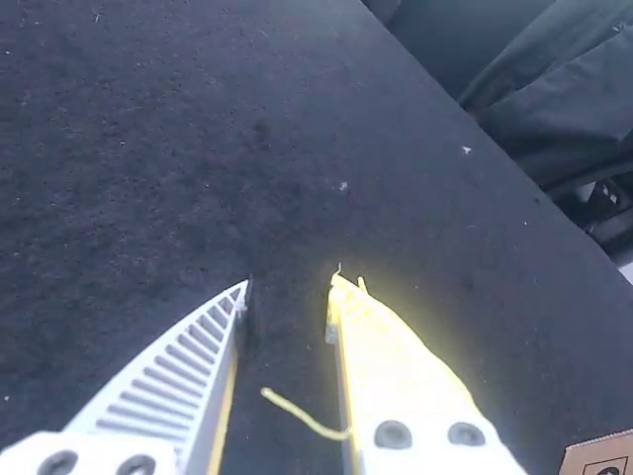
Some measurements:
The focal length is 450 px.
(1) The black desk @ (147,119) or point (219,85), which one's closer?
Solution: black desk @ (147,119)
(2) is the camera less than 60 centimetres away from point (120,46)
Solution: Yes.
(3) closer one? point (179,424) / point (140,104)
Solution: point (179,424)
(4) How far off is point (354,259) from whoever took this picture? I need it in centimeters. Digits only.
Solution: 25
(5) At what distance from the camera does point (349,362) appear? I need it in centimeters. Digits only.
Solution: 10
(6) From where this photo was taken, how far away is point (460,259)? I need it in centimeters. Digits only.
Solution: 29
